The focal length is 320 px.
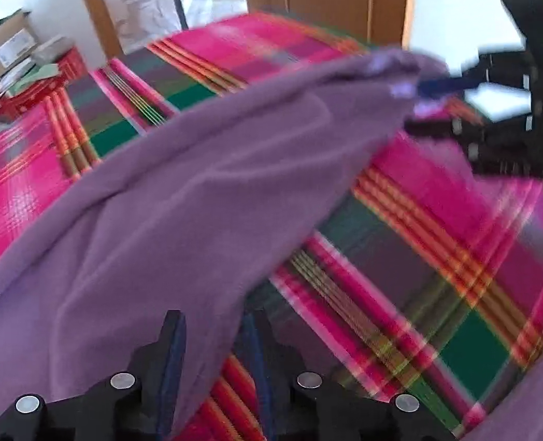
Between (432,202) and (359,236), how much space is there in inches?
2.30

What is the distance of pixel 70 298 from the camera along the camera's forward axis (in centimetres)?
12.7

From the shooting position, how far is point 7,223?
0.190 meters

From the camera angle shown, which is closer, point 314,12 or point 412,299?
point 412,299

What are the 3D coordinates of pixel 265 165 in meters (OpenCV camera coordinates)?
(-0.003, -0.032, 0.183)

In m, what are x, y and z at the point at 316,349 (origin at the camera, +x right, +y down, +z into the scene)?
(0.022, 0.059, 0.139)

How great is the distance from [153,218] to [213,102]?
0.326 feet

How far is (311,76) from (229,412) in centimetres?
22.4

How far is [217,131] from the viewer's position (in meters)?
0.206

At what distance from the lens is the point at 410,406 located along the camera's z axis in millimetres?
67

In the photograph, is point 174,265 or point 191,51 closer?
point 174,265

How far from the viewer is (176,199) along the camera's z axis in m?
0.158

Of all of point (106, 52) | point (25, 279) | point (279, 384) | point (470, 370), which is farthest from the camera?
point (106, 52)

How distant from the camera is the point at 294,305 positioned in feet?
0.497

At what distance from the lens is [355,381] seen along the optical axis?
0.129 metres

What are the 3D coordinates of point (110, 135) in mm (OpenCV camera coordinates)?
(-131, -73, 235)

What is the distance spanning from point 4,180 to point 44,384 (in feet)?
0.697

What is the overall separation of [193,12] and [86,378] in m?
1.698

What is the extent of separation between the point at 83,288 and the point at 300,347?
0.350ft

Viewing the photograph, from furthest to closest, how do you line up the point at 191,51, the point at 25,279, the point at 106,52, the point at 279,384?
the point at 106,52
the point at 191,51
the point at 25,279
the point at 279,384

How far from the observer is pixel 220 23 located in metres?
0.358

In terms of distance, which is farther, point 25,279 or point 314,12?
point 314,12

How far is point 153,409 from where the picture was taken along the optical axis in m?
0.065
